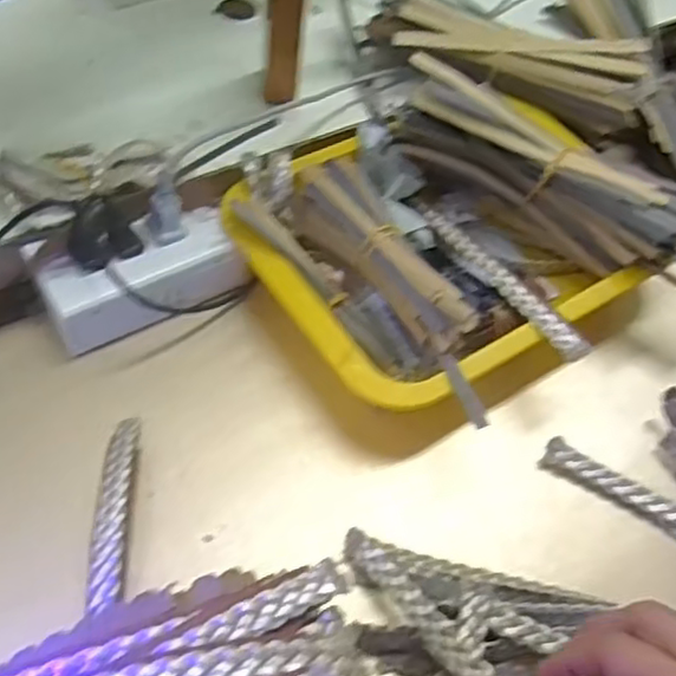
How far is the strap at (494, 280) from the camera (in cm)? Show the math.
Edges: (418, 207), (586, 355)
Physical span ≈ 13.9 cm
Span in pixels = √((586 - 418)² + (355 - 207)²) = 224 px
Focal length ≈ 760 px
Distance = focal length × physical span / span in pixels = 760 × 13.9 / 224 = 47.2 cm
